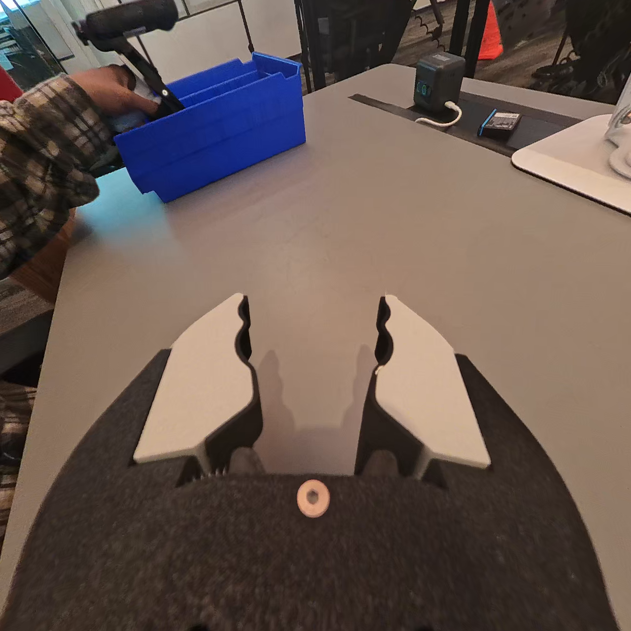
Depth check: is the point at column 428, row 227 in front of the point at column 413, row 456 from the camera's point of view?
Answer:
no
Along the viewing direction, how far away is the point at column 337, row 298? No need to be exact.
Answer:
about 0.25 metres
which one closer to camera, the point at column 79, row 383 or the point at column 626, row 578?
Answer:
the point at column 626, row 578
